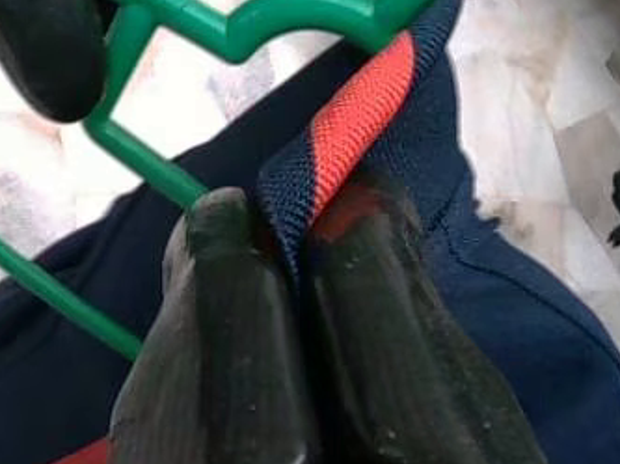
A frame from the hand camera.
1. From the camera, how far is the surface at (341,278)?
Roughly 0.069 m.
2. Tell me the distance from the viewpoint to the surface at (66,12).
Roughly 0.120 m.
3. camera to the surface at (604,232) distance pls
Roughly 1.432 m.
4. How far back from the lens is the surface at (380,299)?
Roughly 0.067 m.
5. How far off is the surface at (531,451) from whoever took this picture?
Roughly 0.070 m.
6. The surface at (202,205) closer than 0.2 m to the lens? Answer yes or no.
Yes.
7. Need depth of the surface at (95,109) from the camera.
Roughly 0.139 m.
